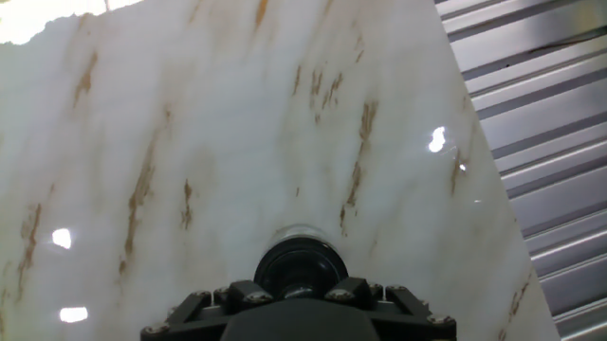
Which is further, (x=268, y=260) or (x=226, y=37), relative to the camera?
(x=226, y=37)

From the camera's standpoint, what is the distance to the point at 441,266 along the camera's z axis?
1.300ft

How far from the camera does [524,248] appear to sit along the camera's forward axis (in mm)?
400

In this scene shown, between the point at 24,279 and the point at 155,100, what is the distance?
197mm

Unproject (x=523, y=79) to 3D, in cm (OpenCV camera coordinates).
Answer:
(20.6, -8.3, 41.0)

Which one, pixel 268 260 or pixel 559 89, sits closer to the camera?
pixel 268 260

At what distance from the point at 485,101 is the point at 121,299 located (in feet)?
1.251

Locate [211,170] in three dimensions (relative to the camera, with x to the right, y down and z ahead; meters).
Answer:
(-0.087, 0.003, 0.395)

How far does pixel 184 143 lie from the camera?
396 millimetres

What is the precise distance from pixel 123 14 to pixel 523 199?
411 mm

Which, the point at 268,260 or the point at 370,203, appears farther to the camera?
the point at 370,203

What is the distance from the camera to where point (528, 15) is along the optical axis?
414 millimetres

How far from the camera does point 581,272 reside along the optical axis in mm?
403

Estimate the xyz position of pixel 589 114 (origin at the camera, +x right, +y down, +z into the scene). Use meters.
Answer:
(0.270, -0.050, 0.410)

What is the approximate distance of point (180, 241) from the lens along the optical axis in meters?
0.391

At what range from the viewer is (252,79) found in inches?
15.80

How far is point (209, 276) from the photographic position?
0.390 m

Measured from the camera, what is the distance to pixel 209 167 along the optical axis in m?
0.395

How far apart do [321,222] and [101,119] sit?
0.224 meters

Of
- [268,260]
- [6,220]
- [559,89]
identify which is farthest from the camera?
[559,89]

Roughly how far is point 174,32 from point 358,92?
0.590 feet

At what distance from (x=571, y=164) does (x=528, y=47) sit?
4.64 inches

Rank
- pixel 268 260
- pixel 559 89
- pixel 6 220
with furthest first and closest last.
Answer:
pixel 559 89 > pixel 6 220 > pixel 268 260
